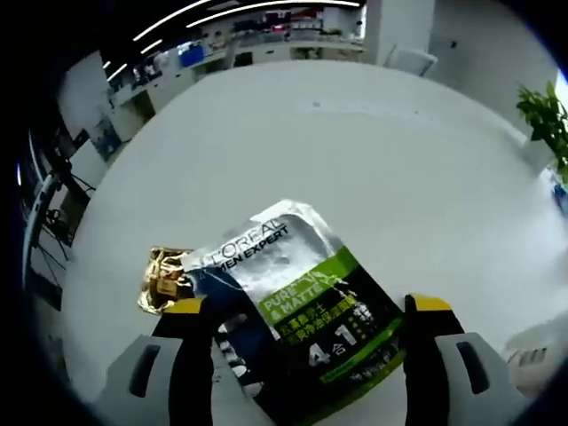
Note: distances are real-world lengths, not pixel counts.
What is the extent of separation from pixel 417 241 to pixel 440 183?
0.097m

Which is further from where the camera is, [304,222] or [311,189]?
[311,189]

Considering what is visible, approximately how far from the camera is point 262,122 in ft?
0.821

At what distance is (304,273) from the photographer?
0.128 meters

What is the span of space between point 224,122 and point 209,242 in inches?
8.77

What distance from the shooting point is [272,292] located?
4.76 inches

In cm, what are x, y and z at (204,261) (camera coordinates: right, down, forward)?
(-8.0, 3.5, 13.5)

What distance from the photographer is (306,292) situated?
0.120 meters

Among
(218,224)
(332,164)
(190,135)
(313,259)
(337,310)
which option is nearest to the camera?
(337,310)

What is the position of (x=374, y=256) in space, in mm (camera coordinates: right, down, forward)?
(55, 29, 135)

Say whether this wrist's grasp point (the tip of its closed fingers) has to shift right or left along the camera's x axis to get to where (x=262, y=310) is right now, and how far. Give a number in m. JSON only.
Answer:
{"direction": "left", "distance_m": 0.025}

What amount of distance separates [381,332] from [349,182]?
13.5cm

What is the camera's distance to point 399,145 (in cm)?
21.5

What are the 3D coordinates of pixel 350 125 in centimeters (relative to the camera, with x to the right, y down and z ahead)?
(6.7, -13.2, 23.8)

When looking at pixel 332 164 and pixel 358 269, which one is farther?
pixel 332 164

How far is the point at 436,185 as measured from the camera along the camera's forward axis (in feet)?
0.574

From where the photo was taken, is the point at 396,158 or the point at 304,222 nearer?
the point at 304,222

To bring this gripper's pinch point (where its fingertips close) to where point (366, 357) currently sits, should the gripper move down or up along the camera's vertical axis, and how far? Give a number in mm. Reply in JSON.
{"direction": "down", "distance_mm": 40}

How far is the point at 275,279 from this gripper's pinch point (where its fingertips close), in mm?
18

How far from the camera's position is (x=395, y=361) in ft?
0.291

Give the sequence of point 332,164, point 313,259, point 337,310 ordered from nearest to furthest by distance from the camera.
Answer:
point 337,310 < point 313,259 < point 332,164

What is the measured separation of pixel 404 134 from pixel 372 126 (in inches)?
2.01

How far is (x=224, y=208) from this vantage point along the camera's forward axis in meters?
0.165

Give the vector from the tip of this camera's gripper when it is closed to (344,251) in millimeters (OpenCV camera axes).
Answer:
(34, -26, 11)

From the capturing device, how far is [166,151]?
0.777 ft

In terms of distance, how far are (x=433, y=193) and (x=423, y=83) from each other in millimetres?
703

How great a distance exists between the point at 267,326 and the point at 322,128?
0.773 feet
